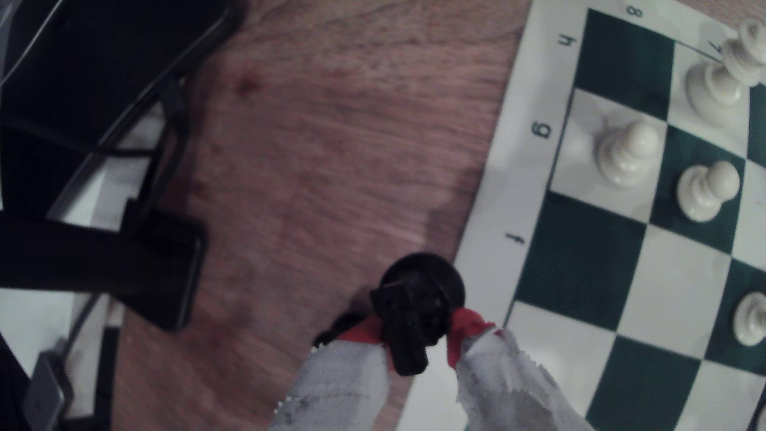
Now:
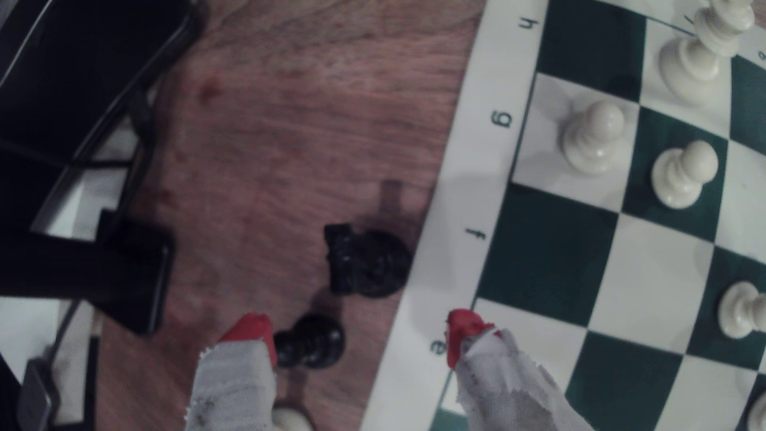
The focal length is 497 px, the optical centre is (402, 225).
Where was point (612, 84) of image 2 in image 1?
[643, 102]
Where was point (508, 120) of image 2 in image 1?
[547, 131]
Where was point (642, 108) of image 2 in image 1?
[669, 126]
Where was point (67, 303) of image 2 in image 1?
[86, 295]
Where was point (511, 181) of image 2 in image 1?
[549, 189]
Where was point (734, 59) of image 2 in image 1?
[754, 87]
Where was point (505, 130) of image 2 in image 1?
[544, 141]
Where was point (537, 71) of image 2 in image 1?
[575, 86]
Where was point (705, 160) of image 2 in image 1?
[729, 179]
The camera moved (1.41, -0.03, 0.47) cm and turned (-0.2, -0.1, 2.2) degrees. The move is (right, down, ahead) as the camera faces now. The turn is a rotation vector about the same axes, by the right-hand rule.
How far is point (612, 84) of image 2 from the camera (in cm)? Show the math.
In image 1: (643, 102)
Lens distortion: too large to triangulate
Estimated depth ≈ 14.4 cm
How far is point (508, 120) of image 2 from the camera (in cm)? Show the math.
In image 1: (547, 131)
Lens distortion: too large to triangulate
Estimated depth ≈ 15.2 cm
